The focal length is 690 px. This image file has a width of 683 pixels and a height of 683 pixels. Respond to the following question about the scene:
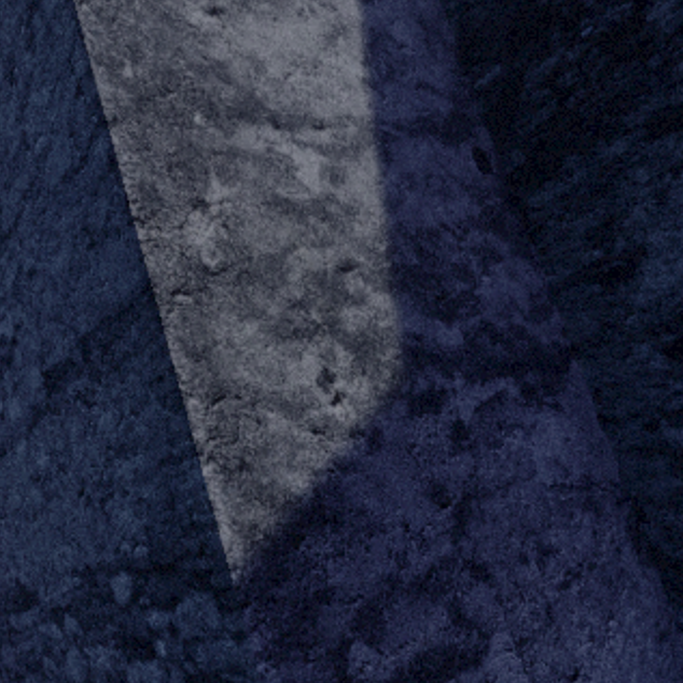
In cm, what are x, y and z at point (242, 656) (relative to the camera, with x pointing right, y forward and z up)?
(-32, 216, -101)

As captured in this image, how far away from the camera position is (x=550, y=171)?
390cm

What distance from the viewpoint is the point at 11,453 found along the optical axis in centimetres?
376

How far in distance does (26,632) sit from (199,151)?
2.99 meters

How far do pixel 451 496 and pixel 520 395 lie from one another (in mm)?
792

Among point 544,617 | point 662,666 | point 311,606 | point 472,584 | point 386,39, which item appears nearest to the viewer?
point 311,606

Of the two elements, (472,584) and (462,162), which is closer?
(472,584)

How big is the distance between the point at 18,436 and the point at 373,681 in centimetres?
235

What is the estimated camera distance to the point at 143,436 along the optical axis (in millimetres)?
2528

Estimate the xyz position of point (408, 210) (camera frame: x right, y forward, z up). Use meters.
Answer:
(0.33, 3.41, 0.64)

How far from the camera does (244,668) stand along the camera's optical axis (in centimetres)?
216

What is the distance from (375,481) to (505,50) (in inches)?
107

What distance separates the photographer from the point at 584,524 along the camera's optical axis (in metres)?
3.40

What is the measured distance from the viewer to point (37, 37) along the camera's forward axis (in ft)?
9.45

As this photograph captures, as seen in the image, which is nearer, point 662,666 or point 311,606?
point 311,606

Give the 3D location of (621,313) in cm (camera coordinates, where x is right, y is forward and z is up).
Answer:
(148, 367, 14)

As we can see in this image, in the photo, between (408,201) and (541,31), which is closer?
(408,201)

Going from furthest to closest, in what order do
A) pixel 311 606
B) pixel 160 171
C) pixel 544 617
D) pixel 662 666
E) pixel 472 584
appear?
pixel 662 666 > pixel 544 617 > pixel 472 584 > pixel 160 171 > pixel 311 606

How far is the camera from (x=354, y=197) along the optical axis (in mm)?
3188

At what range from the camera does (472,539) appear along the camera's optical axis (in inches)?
113

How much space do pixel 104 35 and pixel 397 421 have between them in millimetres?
1878

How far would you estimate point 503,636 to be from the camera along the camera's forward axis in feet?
9.16

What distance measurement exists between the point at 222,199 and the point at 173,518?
122cm
